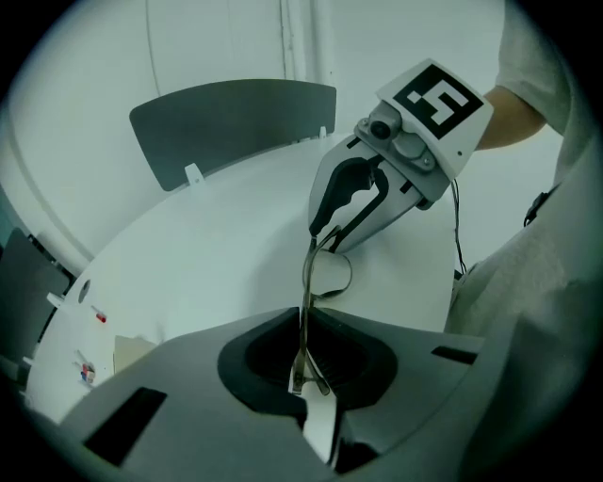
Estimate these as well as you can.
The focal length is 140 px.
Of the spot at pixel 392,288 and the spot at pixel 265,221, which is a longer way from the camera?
The spot at pixel 265,221
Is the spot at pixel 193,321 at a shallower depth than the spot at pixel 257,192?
Yes
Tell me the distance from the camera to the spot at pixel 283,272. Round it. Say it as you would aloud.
Sixteen centimetres
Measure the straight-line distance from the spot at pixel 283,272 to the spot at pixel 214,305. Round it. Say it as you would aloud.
Nine centimetres
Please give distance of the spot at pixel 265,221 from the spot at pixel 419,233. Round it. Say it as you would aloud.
Twenty-six centimetres
